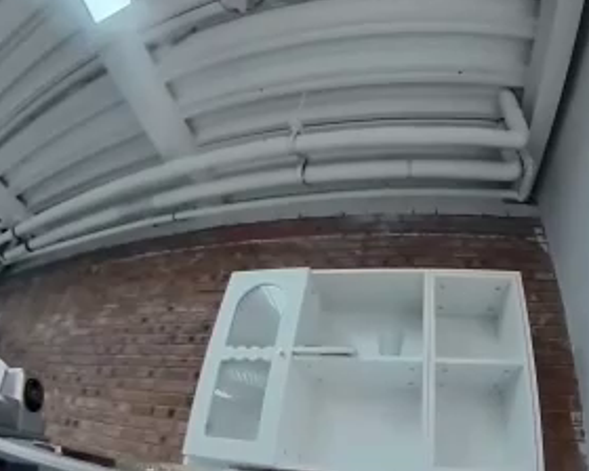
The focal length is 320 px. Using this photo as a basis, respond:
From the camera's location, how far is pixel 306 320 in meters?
1.023

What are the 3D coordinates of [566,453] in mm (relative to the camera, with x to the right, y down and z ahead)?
(883, 654, 615)

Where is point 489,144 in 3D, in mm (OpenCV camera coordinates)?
(748, -423, 1195)

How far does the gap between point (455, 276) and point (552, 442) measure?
67.8cm

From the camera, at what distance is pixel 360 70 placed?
1.566 meters

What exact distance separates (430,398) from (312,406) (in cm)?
44.4

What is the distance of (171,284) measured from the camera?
1.798m

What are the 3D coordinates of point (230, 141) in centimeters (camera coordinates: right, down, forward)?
(-37.0, -53.9, 197.1)

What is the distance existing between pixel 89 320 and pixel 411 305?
1.894 m

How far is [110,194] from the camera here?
76.00 inches

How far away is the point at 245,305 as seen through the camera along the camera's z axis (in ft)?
3.563

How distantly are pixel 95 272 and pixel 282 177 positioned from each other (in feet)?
5.025

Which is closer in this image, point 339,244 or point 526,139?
point 526,139

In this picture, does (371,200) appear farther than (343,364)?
Yes

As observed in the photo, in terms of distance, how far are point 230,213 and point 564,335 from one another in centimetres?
177.4

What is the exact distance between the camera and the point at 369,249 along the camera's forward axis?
1.518 metres

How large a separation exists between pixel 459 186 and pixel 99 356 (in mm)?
2049

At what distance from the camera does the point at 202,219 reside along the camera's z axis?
2.048 meters

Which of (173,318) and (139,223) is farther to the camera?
(139,223)

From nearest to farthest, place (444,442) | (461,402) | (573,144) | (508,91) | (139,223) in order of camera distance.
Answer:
1. (444,442)
2. (461,402)
3. (573,144)
4. (508,91)
5. (139,223)

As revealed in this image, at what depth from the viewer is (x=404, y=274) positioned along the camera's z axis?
0.984m

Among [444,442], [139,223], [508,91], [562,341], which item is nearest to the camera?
[444,442]

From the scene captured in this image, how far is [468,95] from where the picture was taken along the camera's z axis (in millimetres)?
1475
